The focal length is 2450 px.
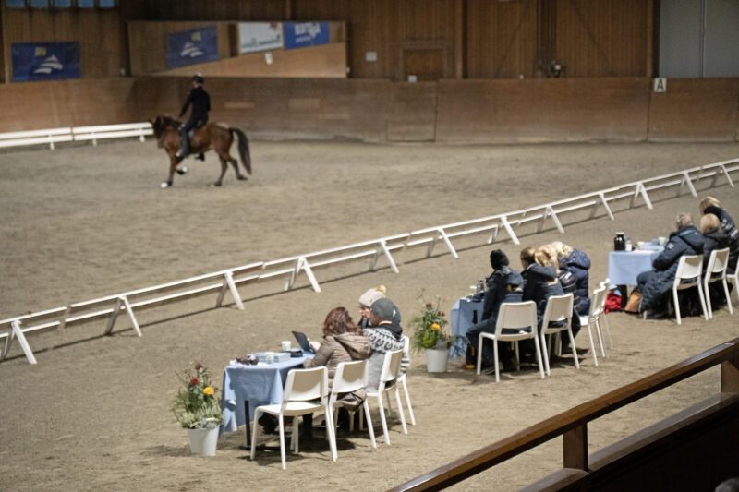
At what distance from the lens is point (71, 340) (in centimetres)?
2234

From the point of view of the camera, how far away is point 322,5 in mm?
60875

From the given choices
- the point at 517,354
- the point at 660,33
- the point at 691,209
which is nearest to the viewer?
the point at 517,354

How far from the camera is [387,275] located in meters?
27.0

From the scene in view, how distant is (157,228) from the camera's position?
3341 cm

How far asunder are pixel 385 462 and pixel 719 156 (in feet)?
104

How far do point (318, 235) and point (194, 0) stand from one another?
32.4m

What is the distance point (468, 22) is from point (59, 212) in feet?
76.6

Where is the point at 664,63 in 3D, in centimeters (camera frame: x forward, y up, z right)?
(5487, 409, 660)

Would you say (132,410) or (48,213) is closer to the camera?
(132,410)

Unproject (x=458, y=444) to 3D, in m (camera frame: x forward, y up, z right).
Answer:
(15.36, -1.24, 0.56)

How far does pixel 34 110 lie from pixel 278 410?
140 ft

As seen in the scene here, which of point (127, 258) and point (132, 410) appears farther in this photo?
point (127, 258)

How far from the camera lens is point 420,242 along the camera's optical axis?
95.3ft

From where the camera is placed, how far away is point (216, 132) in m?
42.9

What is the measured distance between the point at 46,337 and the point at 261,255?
22.8ft

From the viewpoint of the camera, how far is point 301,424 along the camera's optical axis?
16.0m

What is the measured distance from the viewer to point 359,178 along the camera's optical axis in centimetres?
4300

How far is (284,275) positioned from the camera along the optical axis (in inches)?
1046

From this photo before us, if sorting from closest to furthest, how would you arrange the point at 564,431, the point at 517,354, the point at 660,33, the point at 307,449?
1. the point at 564,431
2. the point at 307,449
3. the point at 517,354
4. the point at 660,33

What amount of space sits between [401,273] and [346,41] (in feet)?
110

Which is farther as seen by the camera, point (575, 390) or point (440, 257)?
point (440, 257)

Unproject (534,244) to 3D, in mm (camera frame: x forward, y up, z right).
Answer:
(30156, 23, 2027)
